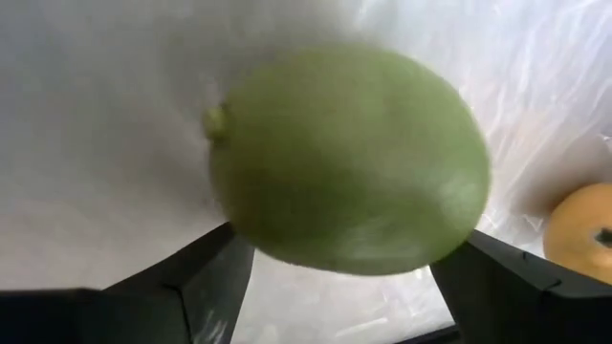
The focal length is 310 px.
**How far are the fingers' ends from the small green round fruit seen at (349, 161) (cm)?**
4.7 centimeters

